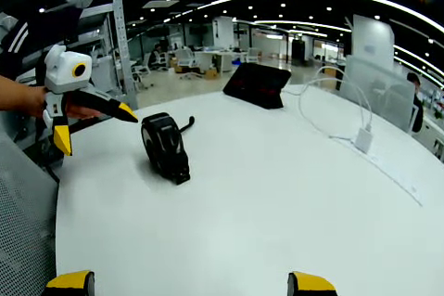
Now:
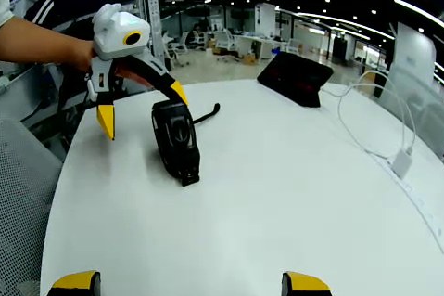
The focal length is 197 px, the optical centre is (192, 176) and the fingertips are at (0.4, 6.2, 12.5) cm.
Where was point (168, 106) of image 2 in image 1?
[156, 118]
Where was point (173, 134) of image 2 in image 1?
[165, 140]
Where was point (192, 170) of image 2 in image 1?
[183, 170]
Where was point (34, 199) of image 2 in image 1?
[37, 217]
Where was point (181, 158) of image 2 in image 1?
[172, 161]
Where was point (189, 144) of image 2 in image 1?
[178, 149]
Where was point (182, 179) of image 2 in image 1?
[175, 179]
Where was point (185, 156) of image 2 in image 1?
[176, 159]
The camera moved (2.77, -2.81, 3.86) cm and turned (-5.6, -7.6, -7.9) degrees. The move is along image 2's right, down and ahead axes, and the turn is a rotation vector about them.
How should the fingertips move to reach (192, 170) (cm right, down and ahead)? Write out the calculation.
Same point in image 1: (183, 170)
Lens distortion: small
Corrected for the turn = (183, 170) rotated by (5.6, 7.6, 7.9) degrees = (211, 151)
Shift in x = 211 - 192 = 19 px
Pixels from centre = 211 - 192 = 19 px
Depth = (focal length * move right - pixels from centre * move ahead) / shift = (197 * 2.77 - 19 * 3.86) / 19 = (545.69 - 73.34) / 19 = 472.35 / 19 = 24.9 cm
Right of the camera = (x - centre x) * depth / focal length = (192 - 192) * 24.9 / 197 = 0.0 cm
Down from the camera = (y - centre y) * depth / focal length = (170 - 176) * 24.9 / 197 = -0.8 cm
Offset = (right, down, depth) - fingertips = (0.0, -0.8, 24.9) - (0.4, 6.2, 12.5) = (-0.4, -7.0, 12.4) cm
Is that point where the fingertips would close? no
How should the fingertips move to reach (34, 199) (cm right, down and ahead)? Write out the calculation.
Same point in image 1: (37, 217)
Lens distortion: too large to triangulate
Depth ~ 22.9 cm
Right of the camera ~ -24.3 cm
Down from the camera ~ 3.5 cm
Offset = (right, down, depth) - fingertips = (-24.3, 3.5, 22.9) - (0.4, 6.2, 12.5) = (-24.7, -2.7, 10.4) cm
Is that point where the fingertips would close? no
